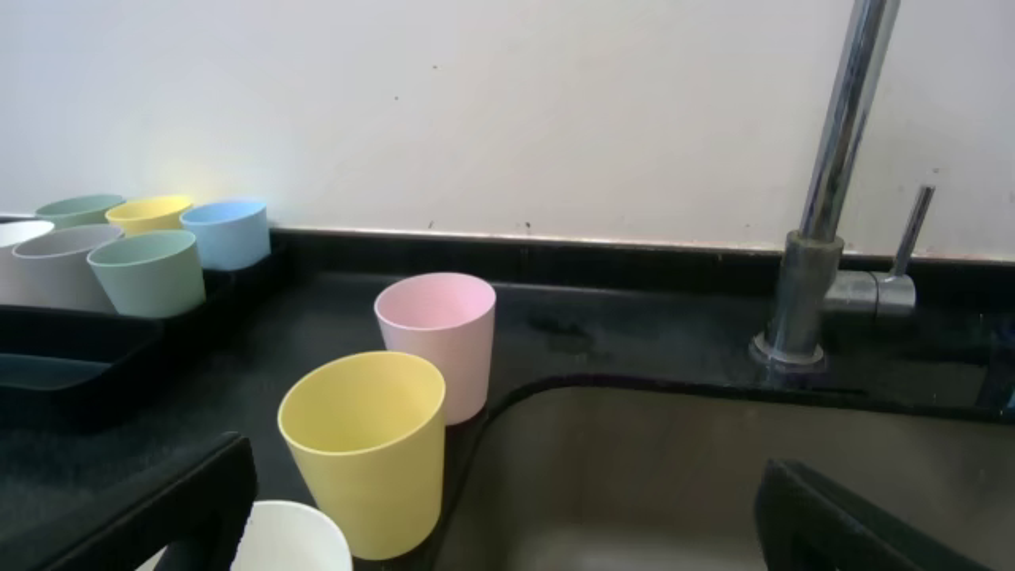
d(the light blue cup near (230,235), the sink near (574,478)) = 38.2 cm.
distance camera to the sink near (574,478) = 31.0 cm.
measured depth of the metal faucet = 36.7 cm.
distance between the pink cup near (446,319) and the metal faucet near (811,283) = 26.0 cm.
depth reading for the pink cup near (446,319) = 37.0 cm.
